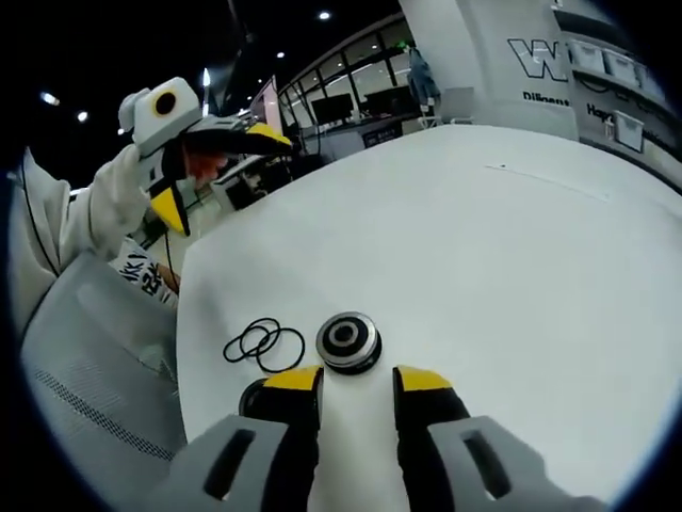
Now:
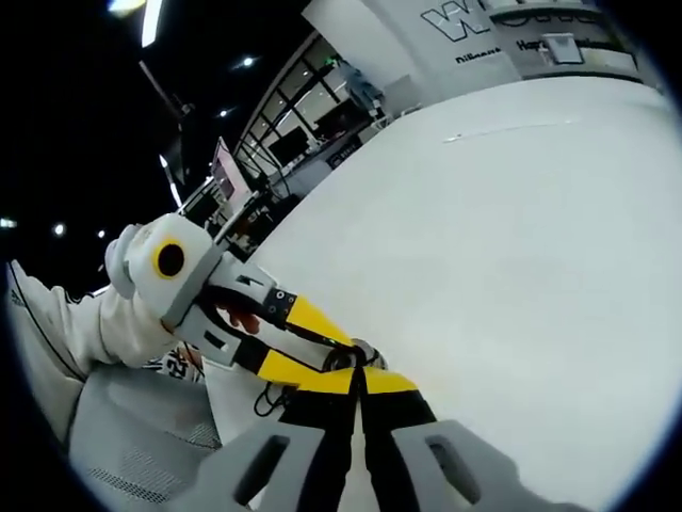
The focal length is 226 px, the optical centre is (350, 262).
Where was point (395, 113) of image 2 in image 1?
[445, 118]
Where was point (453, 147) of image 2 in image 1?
[491, 174]
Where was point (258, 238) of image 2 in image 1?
[270, 184]
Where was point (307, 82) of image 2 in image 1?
[372, 55]
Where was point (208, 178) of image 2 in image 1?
[242, 110]
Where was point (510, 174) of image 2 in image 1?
[535, 223]
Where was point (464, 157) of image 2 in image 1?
[498, 188]
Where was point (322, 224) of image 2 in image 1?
[341, 194]
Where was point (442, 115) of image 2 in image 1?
[491, 140]
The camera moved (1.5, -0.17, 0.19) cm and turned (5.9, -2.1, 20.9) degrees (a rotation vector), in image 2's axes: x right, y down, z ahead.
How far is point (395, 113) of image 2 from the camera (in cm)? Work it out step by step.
Match in image 1: (445, 118)
Lens distortion: too large to triangulate
Depth by eye ≈ 199.9 cm
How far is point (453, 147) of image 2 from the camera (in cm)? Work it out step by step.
Match in image 1: (491, 174)
Lens distortion: too large to triangulate
Depth by eye ≈ 32.2 cm
